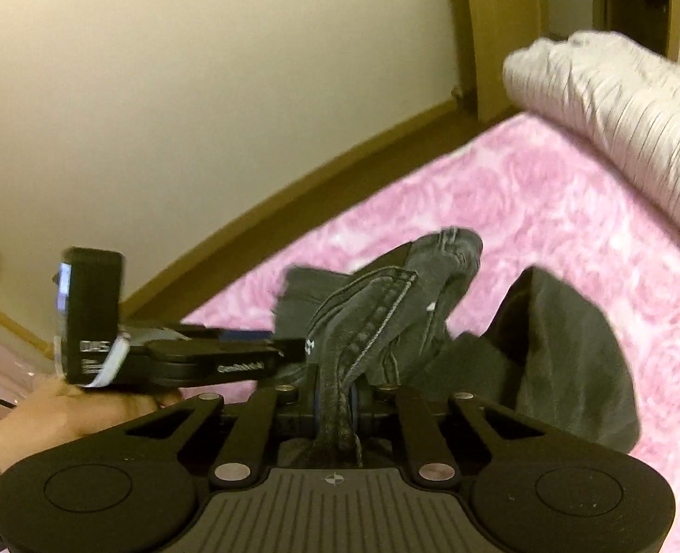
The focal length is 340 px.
1. Compute the depth of the bed located at x=537, y=191 in camera coordinates. (in centimeters) Use a full sentence.
In camera coordinates, the bed located at x=537, y=191 has a depth of 43.6cm.
2. Quick check: how far is the point at x=415, y=543 from the point at x=470, y=126 in centimeters? Use a full sentence.
A string stretched from the point at x=415, y=543 to the point at x=470, y=126 would measure 162.5cm.
3. Can you see the blanket?
Yes.
